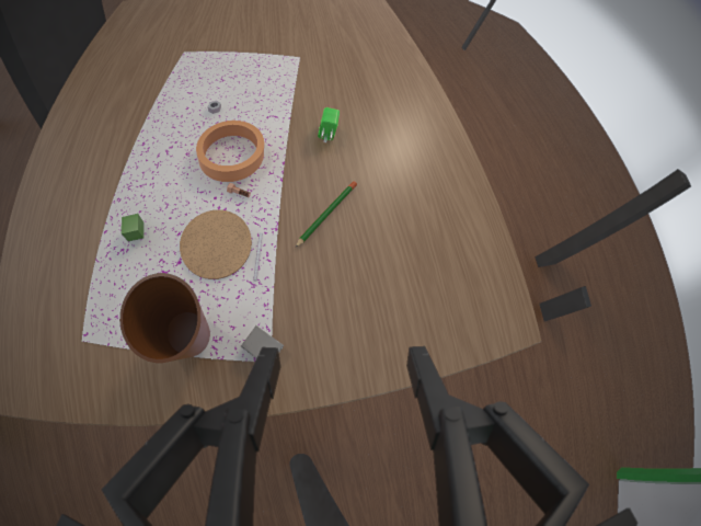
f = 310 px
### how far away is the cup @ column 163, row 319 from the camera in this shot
roughly 0.285 m

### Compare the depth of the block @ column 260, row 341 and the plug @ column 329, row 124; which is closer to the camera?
the block

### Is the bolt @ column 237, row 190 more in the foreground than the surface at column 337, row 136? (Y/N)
Y

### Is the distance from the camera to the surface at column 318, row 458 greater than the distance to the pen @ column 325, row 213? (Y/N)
Y

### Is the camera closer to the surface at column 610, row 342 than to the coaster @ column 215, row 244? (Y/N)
N

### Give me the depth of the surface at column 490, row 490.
roughly 1.124 m

